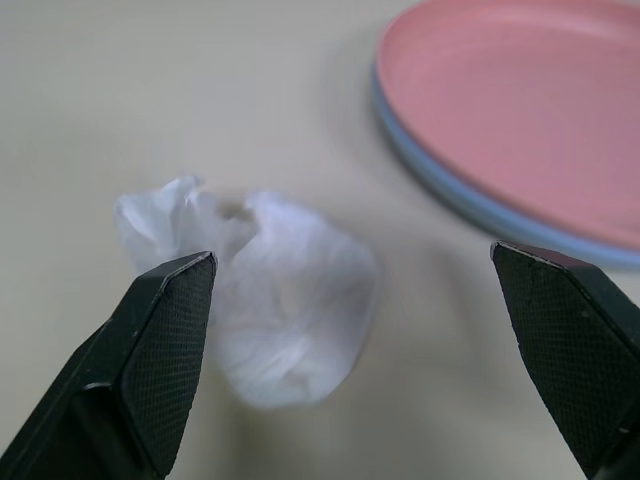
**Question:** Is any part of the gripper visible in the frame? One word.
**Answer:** Yes

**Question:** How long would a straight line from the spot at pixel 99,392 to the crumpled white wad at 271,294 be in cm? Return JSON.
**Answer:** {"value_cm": 7.5}

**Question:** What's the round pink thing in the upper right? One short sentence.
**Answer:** It looks like a pink plate.

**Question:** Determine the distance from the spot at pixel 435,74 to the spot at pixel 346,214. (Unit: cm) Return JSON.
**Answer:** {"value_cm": 10.2}

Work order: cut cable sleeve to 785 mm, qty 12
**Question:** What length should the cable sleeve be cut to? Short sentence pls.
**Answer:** The cable sleeve should be cut to 785 mm.

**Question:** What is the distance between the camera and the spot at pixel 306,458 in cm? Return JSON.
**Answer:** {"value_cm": 10.2}

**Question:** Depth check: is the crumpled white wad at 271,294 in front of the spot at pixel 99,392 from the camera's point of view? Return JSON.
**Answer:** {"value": false}

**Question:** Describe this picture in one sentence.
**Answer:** Two dark gripper fingers are over a pale surface with a crumpled white tissue-like wad and a pink plate stacked on a blue one.

